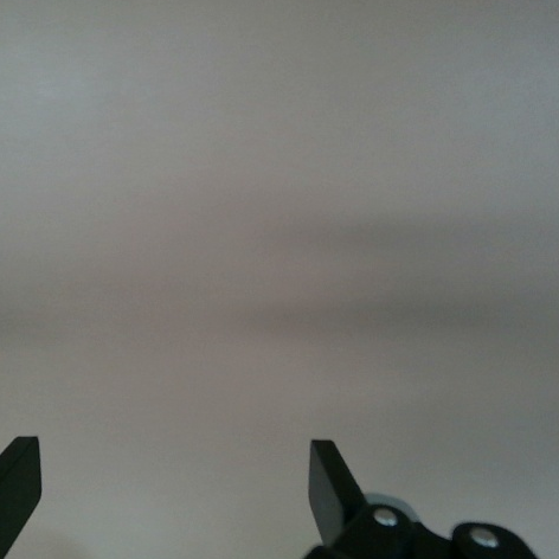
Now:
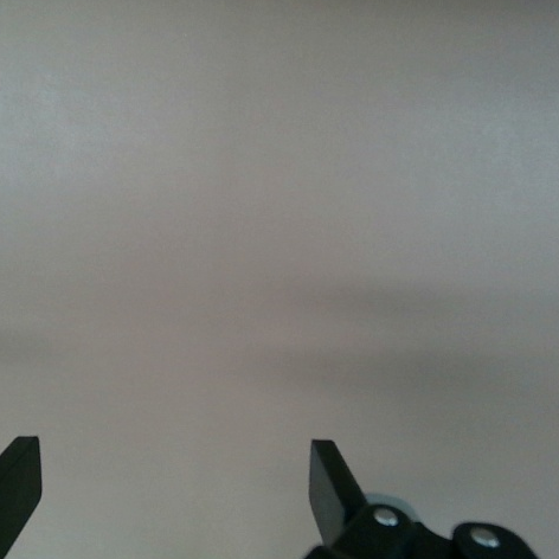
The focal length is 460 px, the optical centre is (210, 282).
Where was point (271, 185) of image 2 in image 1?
[390, 170]
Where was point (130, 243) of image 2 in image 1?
[239, 244]
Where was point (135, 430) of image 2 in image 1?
[250, 433]
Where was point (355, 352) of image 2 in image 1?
[483, 339]
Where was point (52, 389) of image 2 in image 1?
[163, 398]
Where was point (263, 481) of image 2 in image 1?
[384, 475]
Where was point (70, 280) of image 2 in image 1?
[176, 287]
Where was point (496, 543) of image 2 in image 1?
on the gripper
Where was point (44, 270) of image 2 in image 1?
[148, 279]
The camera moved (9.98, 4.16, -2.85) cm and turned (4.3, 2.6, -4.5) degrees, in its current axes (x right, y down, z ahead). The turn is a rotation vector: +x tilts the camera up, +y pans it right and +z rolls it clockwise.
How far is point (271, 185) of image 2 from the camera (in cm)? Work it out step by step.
Match in image 1: (390, 170)
Lens distortion: small
With the camera's turn undone = (390, 170) rotated by (-4.3, -2.6, 4.5) degrees = (371, 221)
Parallax in x = 371 − 271 = 100 px
Pixels from centre = 371 − 210 = 161 px
Depth = (focal length × move right − pixels from centre × move ahead) / parallax = (460 × 9.98 − 161 × (-2.85)) / 100 = (4590.8 − (-458.85)) / 100 = 5049.65 / 100 = 50.5 cm
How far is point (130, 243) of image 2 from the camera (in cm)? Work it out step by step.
Match in image 1: (239, 244)
Lens distortion: small
With the camera's turn undone = (239, 244) rotated by (-4.3, -2.6, 4.5) degrees = (220, 280)
Parallax in x = 220 − 130 = 90 px
Pixels from centre = 220 − 210 = 10 px
Depth = (focal length × move right − pixels from centre × move ahead) / parallax = (460 × 9.98 − 10 × (-2.85)) / 90 = (4590.8 − (-28.5)) / 90 = 4619.3 / 90 = 51.3 cm
